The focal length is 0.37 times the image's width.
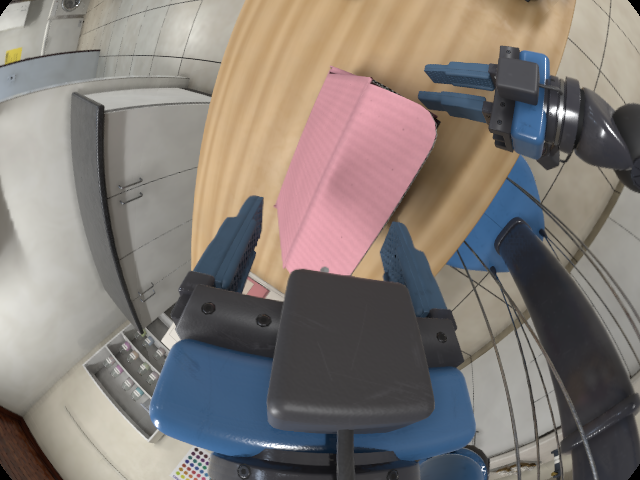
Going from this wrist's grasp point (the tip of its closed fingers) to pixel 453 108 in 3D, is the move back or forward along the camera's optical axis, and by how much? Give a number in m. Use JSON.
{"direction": "forward", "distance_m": 0.021}

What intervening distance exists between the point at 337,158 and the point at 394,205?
0.213ft

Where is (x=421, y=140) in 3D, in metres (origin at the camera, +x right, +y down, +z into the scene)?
(0.067, -0.065, 0.136)

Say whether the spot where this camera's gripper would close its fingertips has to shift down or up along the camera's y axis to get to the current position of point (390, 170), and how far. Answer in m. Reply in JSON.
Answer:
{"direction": "up", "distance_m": 0.040}

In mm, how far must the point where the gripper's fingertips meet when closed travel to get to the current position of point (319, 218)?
57

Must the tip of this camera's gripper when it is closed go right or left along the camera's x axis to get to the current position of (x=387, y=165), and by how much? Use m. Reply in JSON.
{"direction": "right", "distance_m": 0.044}

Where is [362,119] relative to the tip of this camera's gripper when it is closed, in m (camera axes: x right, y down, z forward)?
(0.029, -0.084, 0.006)

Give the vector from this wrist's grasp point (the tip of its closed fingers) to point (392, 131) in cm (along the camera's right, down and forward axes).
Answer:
(4.7, -6.7, -0.9)

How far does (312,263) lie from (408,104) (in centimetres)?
16.5

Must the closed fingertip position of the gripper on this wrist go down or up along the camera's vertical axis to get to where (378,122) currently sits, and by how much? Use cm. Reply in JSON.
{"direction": "up", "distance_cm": 7.7}

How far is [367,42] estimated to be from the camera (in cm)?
28.1

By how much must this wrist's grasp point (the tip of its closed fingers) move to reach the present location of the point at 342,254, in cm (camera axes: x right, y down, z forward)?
(1.5, 2.2, 4.3)

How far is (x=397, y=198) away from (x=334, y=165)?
6.5 centimetres

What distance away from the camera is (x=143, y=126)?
724mm

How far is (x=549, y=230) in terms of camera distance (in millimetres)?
841

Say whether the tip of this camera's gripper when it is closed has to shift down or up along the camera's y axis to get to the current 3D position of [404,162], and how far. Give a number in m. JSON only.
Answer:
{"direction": "up", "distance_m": 0.043}

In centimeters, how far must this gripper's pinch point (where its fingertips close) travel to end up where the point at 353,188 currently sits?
4.5

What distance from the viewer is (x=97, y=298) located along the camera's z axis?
4.361ft

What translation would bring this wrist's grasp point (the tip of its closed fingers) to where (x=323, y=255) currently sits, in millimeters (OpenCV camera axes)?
(-1, 24, 59)

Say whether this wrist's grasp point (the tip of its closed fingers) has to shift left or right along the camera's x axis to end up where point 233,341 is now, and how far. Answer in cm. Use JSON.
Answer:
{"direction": "left", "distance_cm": 2.8}
